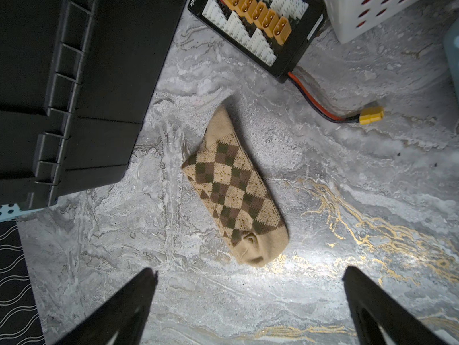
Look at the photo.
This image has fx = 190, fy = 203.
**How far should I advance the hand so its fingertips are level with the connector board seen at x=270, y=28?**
Estimated 15.9 centimeters.

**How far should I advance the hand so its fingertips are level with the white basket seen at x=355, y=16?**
Estimated 10.6 centimeters.

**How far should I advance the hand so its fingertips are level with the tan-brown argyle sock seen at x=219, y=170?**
Estimated 14.6 centimeters.

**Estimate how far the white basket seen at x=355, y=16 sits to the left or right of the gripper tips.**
Something like 7.2 centimeters to the right.

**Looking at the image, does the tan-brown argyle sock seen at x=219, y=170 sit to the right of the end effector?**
No

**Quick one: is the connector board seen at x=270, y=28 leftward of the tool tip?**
No

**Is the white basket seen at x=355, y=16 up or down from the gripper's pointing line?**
It's up.

